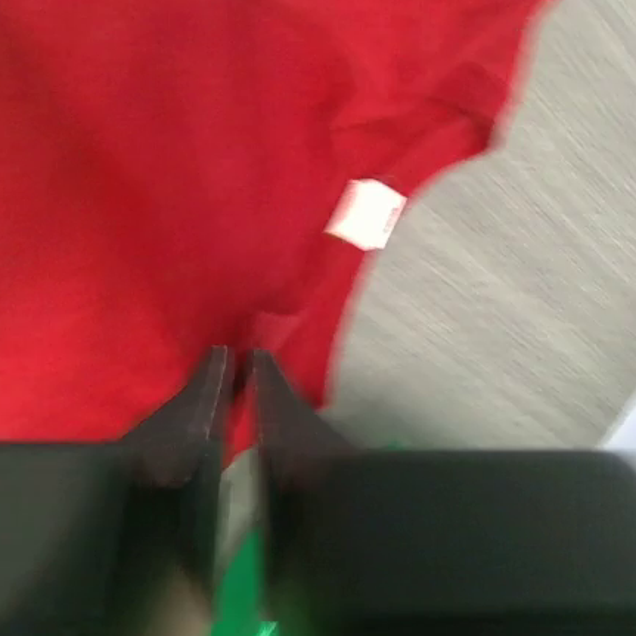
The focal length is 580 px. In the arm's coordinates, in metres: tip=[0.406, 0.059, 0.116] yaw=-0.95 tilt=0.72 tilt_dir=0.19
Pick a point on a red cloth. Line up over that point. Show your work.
Red cloth: pixel (67, 157)
Spot straight below the gripper: (161, 282)
Error right in the image ≈ -0.034 m
Error up in the image ≈ 0.050 m
Image right, in the arm's axes = (cos(yaw), sin(yaw)) = (cos(-0.95), sin(-0.95)) = (0.582, -0.813)
Image up, in the arm's axes = (-sin(yaw), cos(yaw)) = (0.813, 0.582)
Move = error right · image right + error up · image up = -0.034 · (0.582, -0.813) + 0.050 · (0.813, 0.582) = (0.021, 0.057) m
Target = tip + move = (0.406, 0.059) + (0.021, 0.057) = (0.427, 0.116) m
Distance to move = √(0.021² + 0.057²) = 0.061 m
Lined up before the move (within 0.02 m)? 0.061 ≥ 0.02, so no
